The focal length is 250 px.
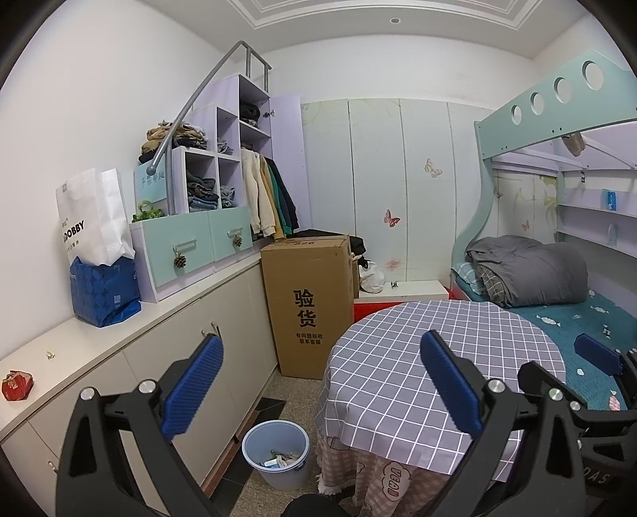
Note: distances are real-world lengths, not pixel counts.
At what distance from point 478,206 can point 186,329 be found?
202.8cm

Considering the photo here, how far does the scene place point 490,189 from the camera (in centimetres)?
152.2

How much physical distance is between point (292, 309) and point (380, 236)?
92.8 cm

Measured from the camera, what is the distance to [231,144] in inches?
50.11

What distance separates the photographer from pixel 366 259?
6.226 ft

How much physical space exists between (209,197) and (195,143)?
0.908 ft

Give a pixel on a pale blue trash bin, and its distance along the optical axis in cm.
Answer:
(276, 453), 80.8 cm

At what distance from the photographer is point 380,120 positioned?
5.251 ft

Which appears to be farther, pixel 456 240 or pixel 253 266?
pixel 456 240

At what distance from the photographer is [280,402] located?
122.4 cm

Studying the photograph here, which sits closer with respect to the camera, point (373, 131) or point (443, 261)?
point (373, 131)

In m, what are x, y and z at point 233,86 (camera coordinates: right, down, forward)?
(-0.550, -1.136, 1.176)

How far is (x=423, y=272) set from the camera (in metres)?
1.84

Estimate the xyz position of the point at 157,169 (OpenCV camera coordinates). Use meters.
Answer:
(-0.728, -0.433, 0.861)

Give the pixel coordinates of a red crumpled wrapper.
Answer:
(17,384)

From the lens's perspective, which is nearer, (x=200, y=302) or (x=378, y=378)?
(x=378, y=378)

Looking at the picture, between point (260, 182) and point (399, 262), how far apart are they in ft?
3.89

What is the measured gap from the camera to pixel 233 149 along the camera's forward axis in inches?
50.44

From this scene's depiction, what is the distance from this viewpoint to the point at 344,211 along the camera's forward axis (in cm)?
183.7

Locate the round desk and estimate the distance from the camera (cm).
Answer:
(385, 371), 44.9 cm
